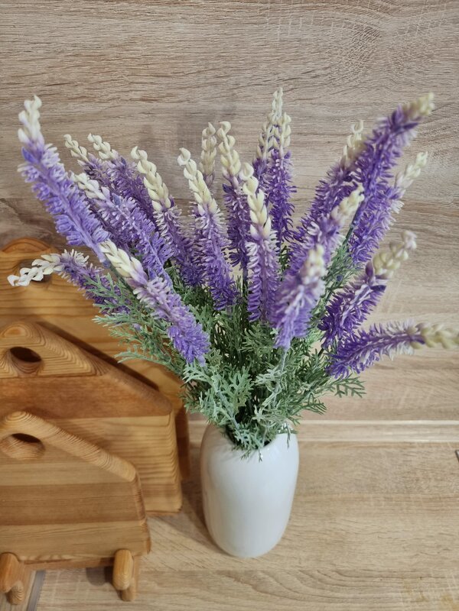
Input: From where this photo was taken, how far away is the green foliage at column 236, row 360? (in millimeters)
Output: Estimated at 772 millimeters.
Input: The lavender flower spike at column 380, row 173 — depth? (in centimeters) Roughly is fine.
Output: The lavender flower spike at column 380, row 173 sits about 62 centimeters away.
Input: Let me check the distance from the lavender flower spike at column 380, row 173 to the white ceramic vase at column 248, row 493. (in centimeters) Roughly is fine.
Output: About 35 centimeters.
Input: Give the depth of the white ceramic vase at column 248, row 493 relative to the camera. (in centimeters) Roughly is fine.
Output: 81 centimeters from the camera.
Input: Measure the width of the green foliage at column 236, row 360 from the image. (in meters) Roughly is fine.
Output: About 0.24 meters across.
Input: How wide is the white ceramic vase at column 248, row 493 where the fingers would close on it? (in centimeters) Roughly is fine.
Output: Around 9 centimeters across.
